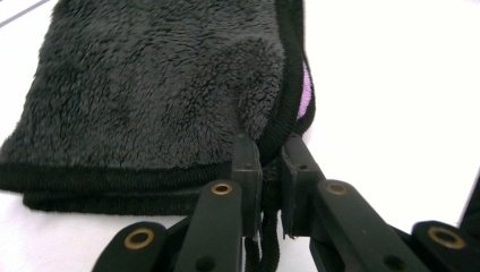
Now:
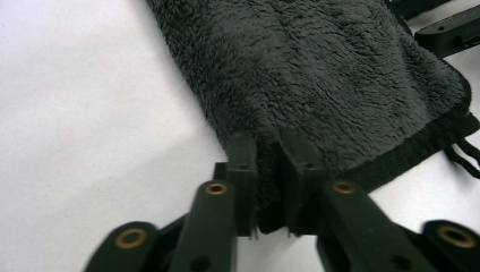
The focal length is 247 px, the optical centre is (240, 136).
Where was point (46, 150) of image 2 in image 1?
out of view
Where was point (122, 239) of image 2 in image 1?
on the gripper
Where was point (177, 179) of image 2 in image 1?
hidden
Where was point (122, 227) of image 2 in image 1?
on the gripper
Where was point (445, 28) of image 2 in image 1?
moved
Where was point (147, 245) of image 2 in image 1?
on the gripper
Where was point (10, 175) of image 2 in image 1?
out of view
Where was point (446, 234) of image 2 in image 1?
on the gripper
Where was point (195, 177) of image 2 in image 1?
hidden
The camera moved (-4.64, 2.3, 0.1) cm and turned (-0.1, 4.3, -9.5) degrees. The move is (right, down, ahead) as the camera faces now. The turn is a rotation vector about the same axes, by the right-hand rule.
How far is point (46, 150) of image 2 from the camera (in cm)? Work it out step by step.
In image 1: out of view, so can't triangulate
Estimated depth ≈ 10.0 cm
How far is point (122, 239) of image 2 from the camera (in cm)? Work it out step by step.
In image 1: it moves with the camera, so can't triangulate
Estimated depth ≈ 5.6 cm
